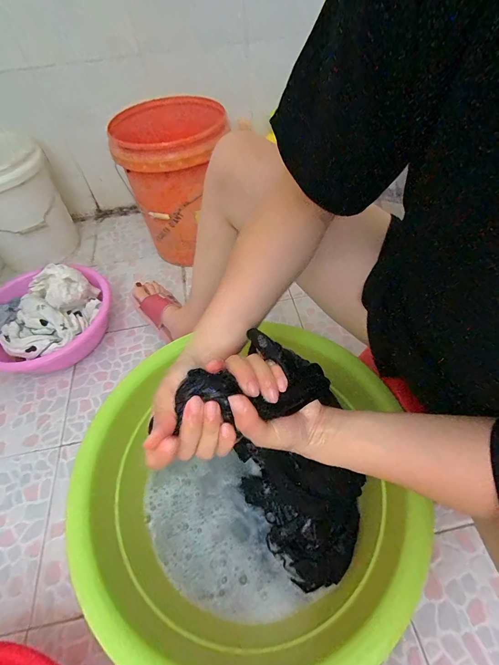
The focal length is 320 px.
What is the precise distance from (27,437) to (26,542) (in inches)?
8.08

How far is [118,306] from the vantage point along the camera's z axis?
0.919m

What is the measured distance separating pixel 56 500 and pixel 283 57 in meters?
1.451

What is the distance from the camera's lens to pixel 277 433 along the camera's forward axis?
0.292m

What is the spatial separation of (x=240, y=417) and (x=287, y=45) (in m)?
1.334

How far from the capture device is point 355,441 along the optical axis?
0.304 meters

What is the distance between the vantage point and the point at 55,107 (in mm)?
885

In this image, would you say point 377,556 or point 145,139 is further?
point 145,139

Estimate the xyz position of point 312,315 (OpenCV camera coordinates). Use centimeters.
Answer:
(16.1, -4.3, 81.6)

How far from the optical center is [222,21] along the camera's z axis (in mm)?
926

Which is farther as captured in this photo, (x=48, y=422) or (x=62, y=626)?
(x=48, y=422)

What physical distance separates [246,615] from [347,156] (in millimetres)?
608

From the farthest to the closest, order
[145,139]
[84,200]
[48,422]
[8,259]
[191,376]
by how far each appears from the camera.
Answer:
[84,200]
[8,259]
[145,139]
[48,422]
[191,376]

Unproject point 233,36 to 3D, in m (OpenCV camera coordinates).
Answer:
(-0.049, -0.902, 0.972)

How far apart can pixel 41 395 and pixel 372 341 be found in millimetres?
735

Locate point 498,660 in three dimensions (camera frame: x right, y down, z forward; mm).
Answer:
(354, 467, 454)

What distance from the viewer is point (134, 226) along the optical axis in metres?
1.158

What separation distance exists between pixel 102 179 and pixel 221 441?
1.142 metres

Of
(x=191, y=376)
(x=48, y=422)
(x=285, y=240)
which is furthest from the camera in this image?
(x=48, y=422)

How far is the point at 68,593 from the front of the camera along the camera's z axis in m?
0.524

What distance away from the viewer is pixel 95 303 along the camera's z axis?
0.813 m

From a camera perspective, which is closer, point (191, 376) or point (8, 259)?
point (191, 376)

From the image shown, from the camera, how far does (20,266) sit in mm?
1034
